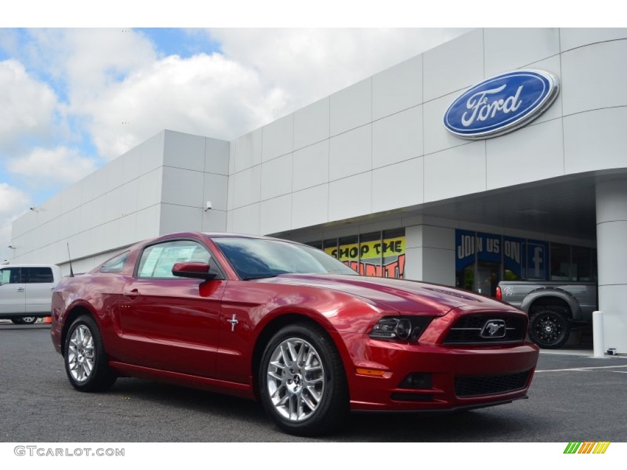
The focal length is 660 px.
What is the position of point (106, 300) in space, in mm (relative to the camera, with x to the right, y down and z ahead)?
(-1904, 599, 6086)

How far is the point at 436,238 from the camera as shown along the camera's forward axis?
19.0 meters

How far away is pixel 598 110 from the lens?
13.0 meters

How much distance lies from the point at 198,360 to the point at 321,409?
4.20 ft

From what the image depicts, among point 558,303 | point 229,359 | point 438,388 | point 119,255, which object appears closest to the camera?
point 438,388

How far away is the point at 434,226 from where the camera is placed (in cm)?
1900

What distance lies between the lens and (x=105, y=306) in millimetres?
6070

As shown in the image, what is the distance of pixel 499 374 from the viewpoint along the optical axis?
434 cm

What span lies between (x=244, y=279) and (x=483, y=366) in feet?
6.10

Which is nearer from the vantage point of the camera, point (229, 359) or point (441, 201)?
point (229, 359)

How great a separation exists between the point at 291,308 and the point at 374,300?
592mm

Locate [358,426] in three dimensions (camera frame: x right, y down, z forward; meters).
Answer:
(0.31, 1.34, 4.64)

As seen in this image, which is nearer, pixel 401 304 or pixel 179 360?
pixel 401 304

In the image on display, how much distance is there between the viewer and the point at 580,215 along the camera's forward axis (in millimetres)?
18641

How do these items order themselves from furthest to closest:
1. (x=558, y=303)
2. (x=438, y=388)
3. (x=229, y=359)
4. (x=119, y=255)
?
(x=558, y=303)
(x=119, y=255)
(x=229, y=359)
(x=438, y=388)

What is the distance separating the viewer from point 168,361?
5301mm

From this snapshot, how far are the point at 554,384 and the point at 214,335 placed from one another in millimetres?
4468

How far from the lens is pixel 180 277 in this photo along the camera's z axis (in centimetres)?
549

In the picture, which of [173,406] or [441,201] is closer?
[173,406]

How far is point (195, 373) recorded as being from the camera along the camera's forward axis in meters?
5.09

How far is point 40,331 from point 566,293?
13432 mm

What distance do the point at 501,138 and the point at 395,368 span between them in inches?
468

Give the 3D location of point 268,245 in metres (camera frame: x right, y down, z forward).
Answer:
(-0.39, 0.09, 5.77)
